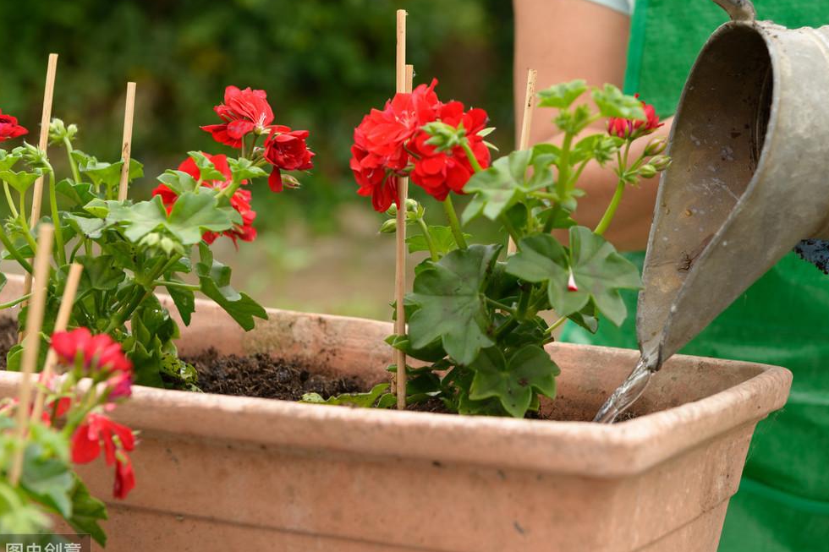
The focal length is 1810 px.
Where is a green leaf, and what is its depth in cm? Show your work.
Position in the image: (584, 268)
Opposite edges: (518, 253), (639, 288)
Size in pixels = sqrt((639 - 518)**2 + (288 - 253)**2) = 126 px
Actual size ~ 7.8 cm
Depth = focal length * actual size / size in pixels = 1810 * 7.8 / 126 = 112.0 cm
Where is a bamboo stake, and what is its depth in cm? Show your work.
Position in the image: (400, 231)
Opposite edges: (400, 407), (403, 9)
Size in pixels = sqrt((403 - 400)**2 + (407 - 9)**2) = 398 px
Actual size ~ 26.7 cm
Depth = focal length * actual size / size in pixels = 1810 * 26.7 / 398 = 121.4 cm
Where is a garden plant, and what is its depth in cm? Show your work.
Position in the image: (491, 281)
Opposite edges: (452, 408), (546, 90)
Size in pixels = sqrt((546 - 452)**2 + (408 - 90)**2) = 332 px
Actual size ~ 21.3 cm
Depth = focal length * actual size / size in pixels = 1810 * 21.3 / 332 = 116.1 cm
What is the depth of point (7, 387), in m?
1.133
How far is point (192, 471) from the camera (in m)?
1.126
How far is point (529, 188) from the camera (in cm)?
111.6
